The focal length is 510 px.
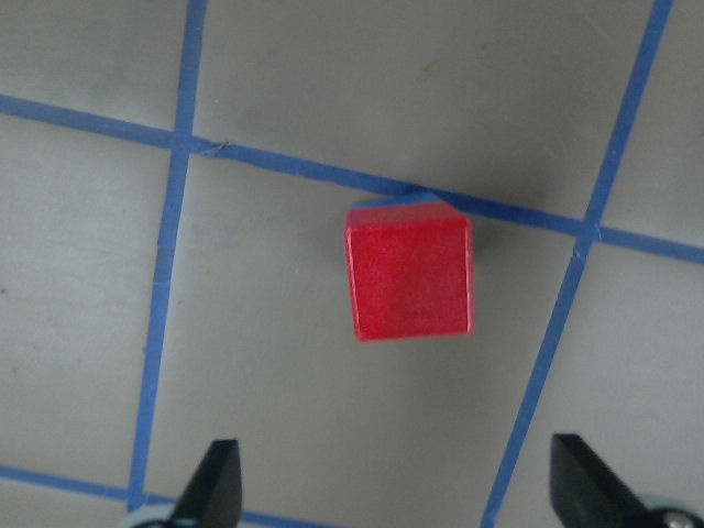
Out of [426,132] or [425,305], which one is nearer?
[425,305]

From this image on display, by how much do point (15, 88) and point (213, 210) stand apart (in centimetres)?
12.3

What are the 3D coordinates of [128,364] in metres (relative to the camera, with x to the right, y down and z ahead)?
(-0.141, 0.062, 0.318)

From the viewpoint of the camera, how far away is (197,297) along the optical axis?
307 millimetres

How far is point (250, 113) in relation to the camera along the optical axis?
10.95 inches

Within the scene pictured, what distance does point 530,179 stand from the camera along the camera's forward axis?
0.288 meters

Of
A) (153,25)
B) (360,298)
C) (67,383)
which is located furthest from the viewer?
(67,383)

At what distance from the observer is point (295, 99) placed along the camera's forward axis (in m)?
0.276

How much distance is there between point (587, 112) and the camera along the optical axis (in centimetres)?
27.8

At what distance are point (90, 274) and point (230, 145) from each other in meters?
0.115

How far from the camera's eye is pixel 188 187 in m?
0.289

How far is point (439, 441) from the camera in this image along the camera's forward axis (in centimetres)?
33.4

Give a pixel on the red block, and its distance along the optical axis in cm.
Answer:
(409,276), 20.1 cm

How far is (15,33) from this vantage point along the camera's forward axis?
0.267 meters

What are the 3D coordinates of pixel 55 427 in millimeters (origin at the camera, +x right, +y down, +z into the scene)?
(-193, 105, 330)

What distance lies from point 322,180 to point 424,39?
9.2 cm

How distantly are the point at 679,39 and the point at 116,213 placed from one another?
322mm

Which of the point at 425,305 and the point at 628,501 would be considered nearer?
the point at 628,501

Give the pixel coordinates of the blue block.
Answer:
[402,200]
